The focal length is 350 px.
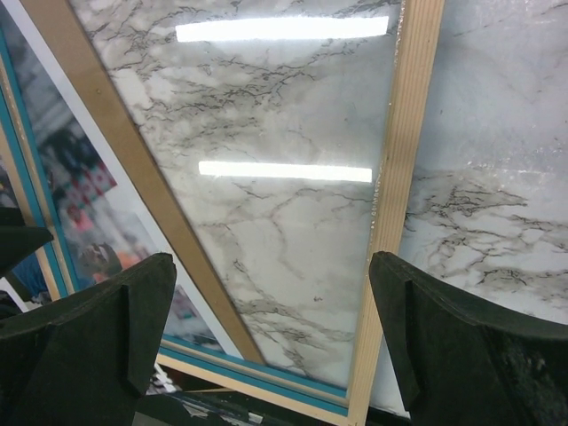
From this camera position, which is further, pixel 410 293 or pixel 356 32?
pixel 356 32

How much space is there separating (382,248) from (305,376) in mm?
170

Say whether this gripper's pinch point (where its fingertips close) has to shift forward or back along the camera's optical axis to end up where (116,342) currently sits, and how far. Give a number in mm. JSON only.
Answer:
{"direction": "back", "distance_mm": 52}

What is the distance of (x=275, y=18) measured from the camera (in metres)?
0.20

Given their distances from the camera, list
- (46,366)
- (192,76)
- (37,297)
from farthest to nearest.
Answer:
(37,297) → (192,76) → (46,366)

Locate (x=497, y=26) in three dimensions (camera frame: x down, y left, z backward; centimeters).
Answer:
(-9.1, -10.1, -16.5)

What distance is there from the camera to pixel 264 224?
0.859 ft

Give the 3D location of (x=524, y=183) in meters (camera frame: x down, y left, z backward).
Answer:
(-0.017, -0.131, -0.189)

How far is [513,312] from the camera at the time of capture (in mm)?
83

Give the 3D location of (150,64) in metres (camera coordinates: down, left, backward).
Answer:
(-0.104, 0.094, -0.239)

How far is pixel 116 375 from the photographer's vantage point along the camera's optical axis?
0.10 metres

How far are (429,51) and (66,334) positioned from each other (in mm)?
181

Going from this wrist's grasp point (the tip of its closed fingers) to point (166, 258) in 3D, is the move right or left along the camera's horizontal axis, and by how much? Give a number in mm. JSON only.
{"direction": "left", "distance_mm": 42}

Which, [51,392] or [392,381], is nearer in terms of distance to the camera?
[51,392]

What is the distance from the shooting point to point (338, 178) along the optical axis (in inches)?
8.91

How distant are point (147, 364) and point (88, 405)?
35mm

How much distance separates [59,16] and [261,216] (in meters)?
0.20

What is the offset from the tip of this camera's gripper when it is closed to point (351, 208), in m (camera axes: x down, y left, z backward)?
(-0.024, -0.049, -0.083)

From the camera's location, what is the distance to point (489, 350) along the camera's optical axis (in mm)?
64

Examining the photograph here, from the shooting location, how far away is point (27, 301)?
0.43 meters

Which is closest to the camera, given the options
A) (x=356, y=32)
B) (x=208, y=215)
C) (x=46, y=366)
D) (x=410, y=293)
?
(x=46, y=366)

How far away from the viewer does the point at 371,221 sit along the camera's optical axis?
23.1 cm

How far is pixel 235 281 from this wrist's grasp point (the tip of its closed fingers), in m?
0.16

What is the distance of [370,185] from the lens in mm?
221

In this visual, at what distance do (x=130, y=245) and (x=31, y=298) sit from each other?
0.712ft

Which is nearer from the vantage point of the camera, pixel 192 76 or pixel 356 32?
pixel 356 32

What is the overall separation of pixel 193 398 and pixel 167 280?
1.060 feet
